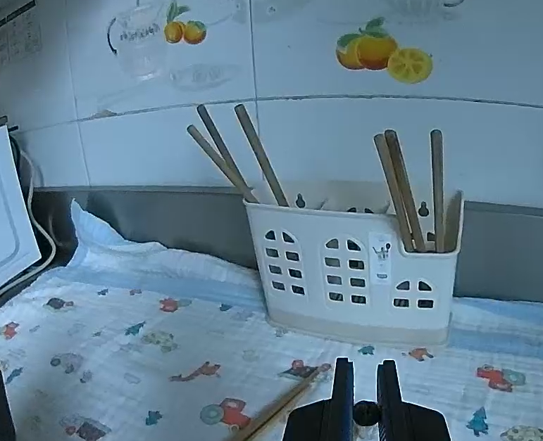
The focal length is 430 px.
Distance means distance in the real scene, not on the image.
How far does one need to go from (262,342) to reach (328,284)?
9.7cm

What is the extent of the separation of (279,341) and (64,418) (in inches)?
9.28

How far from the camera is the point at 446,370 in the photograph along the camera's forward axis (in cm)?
35.0

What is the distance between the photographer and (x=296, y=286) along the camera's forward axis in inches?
16.33

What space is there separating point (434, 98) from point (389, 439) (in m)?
0.390

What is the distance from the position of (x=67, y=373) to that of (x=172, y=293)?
0.174m

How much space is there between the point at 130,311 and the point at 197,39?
339 mm

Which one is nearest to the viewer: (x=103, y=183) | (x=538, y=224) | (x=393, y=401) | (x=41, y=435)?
(x=393, y=401)

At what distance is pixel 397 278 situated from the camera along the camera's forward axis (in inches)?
14.27

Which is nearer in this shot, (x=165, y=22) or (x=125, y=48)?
(x=165, y=22)

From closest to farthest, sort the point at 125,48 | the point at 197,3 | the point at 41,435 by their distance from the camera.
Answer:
the point at 41,435 → the point at 197,3 → the point at 125,48

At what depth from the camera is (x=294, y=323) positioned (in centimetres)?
43.7

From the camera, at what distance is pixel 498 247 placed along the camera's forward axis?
40.4 cm

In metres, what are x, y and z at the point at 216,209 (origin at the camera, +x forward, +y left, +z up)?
(0.550, 0.070, 0.014)

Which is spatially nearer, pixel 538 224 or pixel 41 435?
pixel 41 435

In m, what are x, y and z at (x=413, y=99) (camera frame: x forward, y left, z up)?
(0.412, -0.139, 0.126)

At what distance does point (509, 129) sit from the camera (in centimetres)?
37.8

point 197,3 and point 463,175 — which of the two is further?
point 197,3

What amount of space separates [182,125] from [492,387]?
18.45 inches

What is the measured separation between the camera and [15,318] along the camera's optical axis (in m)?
0.533

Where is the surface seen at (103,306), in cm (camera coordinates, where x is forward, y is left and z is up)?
(53.4, 22.4, -10.6)

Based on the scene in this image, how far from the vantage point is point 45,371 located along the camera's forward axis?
16.64 inches

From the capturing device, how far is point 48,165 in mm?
712
